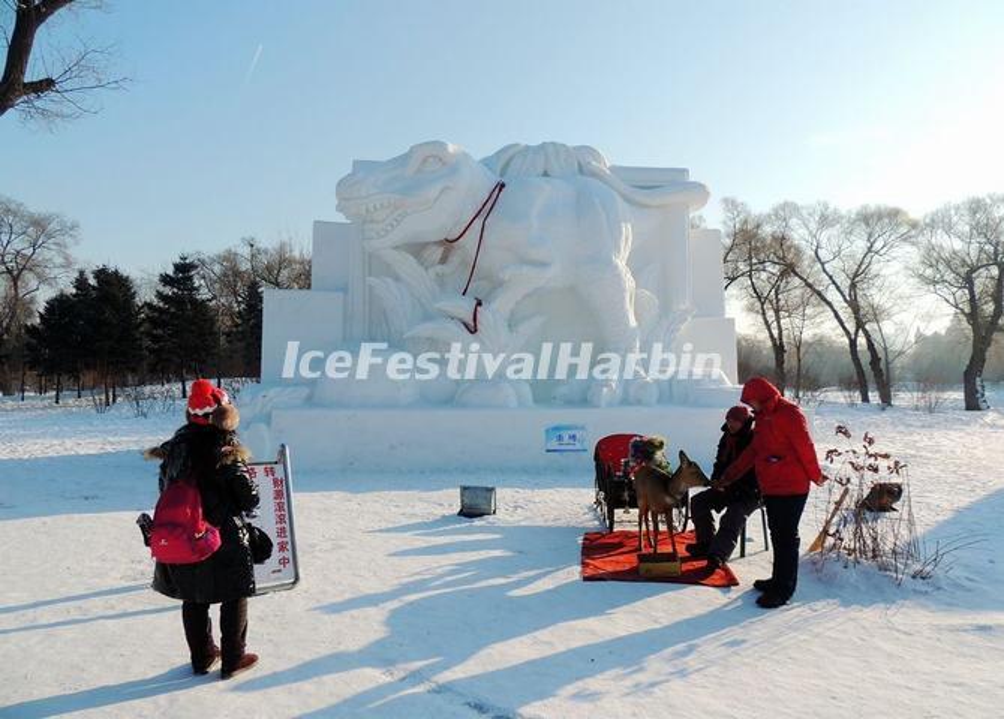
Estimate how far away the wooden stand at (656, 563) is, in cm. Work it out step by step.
Edges: (637, 565), (681, 565)
Real size: about 23.9 cm
Size in pixels = 681 - 637 = 44 px
Focal length: about 660 px
Distance = focal length * real size / size in pixels = 660 * 23.9 / 44 = 358.5 cm
